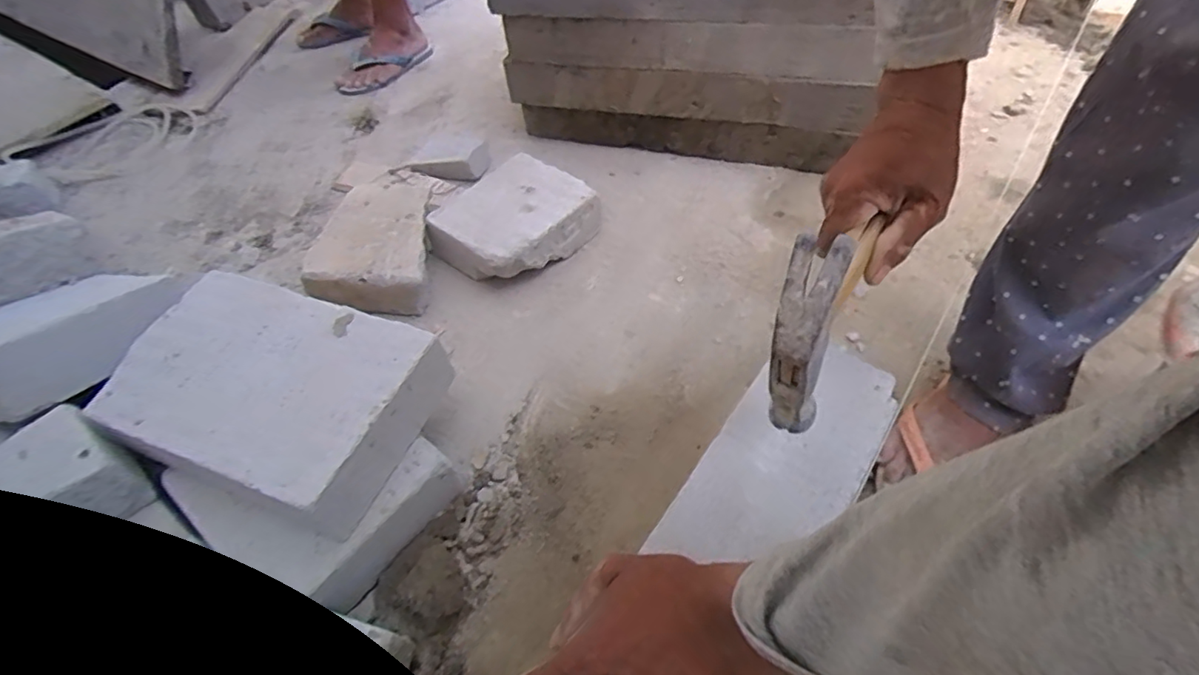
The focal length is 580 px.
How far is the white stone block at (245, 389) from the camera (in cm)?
59.1
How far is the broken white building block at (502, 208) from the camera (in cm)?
84.6
